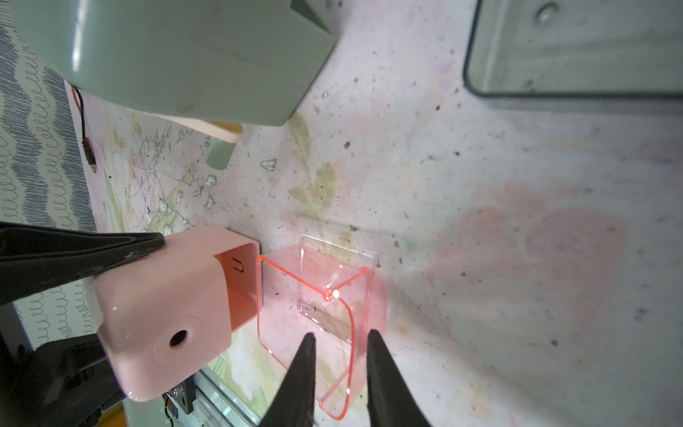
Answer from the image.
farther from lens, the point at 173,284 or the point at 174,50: point at 173,284
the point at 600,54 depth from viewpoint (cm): 6
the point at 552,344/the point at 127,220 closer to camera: point at 552,344
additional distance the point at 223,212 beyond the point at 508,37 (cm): 11
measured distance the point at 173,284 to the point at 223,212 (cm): 8
